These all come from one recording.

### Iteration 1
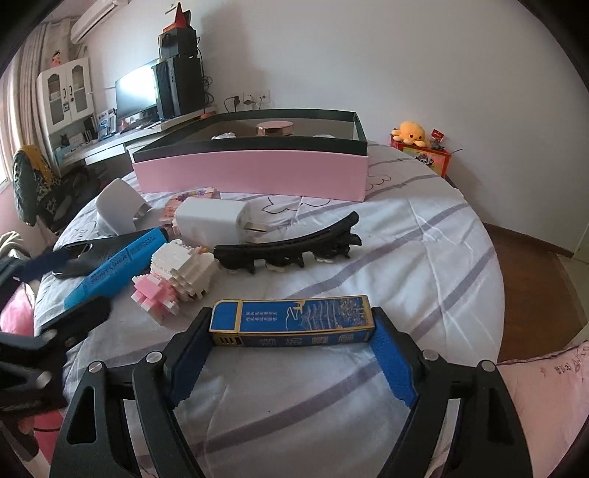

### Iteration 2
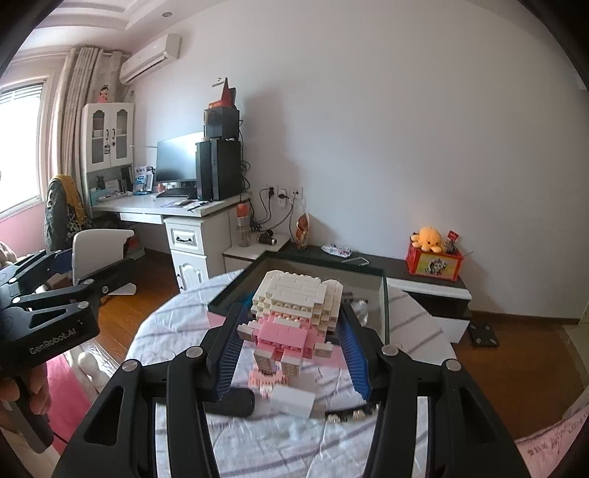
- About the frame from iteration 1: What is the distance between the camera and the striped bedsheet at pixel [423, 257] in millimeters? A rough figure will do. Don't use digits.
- one hundred forty millimetres

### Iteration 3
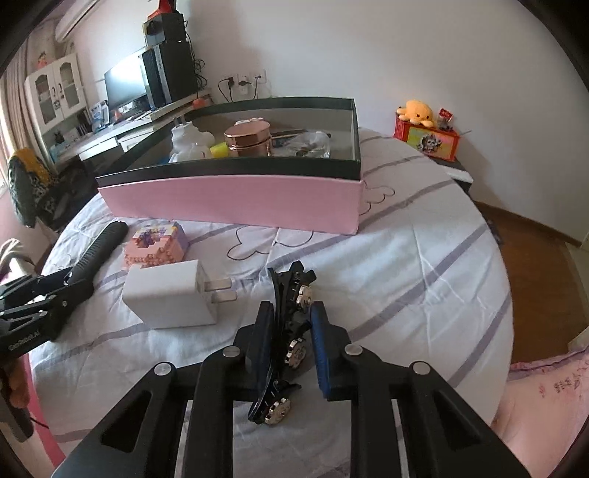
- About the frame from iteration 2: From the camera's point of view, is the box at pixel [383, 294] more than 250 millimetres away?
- yes
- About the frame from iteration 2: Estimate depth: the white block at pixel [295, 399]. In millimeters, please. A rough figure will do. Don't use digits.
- two hundred thirteen millimetres
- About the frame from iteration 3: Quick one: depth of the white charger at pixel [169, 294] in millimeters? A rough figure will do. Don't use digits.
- one hundred one millimetres
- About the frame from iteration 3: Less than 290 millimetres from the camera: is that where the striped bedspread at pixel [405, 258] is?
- yes
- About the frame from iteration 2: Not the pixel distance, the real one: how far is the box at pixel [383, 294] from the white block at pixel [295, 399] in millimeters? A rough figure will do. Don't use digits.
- two hundred sixty-one millimetres
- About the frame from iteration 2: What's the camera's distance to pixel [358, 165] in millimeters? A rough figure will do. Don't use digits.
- one thousand two hundred thirty-nine millimetres
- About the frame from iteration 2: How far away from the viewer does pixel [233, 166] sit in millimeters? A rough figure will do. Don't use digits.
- one thousand three hundred twenty millimetres
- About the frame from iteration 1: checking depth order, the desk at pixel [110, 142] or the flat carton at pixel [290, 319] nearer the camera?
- the flat carton
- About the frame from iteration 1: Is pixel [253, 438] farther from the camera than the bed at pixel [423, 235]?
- no
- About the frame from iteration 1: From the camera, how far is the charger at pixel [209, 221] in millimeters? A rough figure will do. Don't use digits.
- one hundred thirty-four millimetres
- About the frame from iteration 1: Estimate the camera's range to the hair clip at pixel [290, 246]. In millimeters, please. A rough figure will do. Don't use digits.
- one hundred thirty-five millimetres
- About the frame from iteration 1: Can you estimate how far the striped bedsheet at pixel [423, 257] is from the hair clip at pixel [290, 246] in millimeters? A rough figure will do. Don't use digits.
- ninety-four millimetres
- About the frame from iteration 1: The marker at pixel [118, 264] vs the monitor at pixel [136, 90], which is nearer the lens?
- the marker
